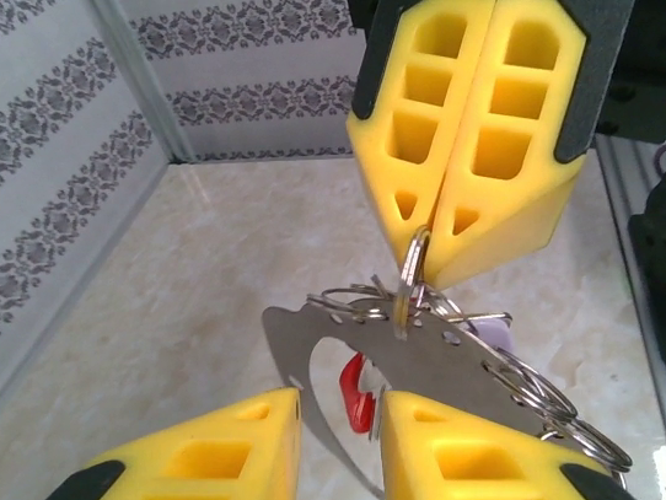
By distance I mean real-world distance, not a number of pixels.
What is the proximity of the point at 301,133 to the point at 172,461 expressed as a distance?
2.713 ft

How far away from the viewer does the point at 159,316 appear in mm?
635

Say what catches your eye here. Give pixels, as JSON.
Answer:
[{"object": "small ring", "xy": [414, 262]}]

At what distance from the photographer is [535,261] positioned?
564 mm

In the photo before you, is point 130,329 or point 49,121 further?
point 49,121

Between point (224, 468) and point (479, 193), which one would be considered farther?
point (479, 193)

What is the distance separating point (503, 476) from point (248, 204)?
713mm

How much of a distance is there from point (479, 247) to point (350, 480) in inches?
15.90

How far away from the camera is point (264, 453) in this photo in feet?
0.224

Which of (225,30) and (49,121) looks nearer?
(49,121)

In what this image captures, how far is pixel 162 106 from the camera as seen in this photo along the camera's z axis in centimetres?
87.5

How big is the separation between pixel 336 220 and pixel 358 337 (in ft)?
1.849

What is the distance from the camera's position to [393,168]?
105 millimetres

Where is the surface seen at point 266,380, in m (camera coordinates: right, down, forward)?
(-0.073, 0.143, 0.534)

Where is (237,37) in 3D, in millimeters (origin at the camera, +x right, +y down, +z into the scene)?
(-150, -335, 751)

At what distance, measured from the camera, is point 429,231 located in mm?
102

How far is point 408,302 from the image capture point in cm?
10.7

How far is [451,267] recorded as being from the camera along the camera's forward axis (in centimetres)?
10.4
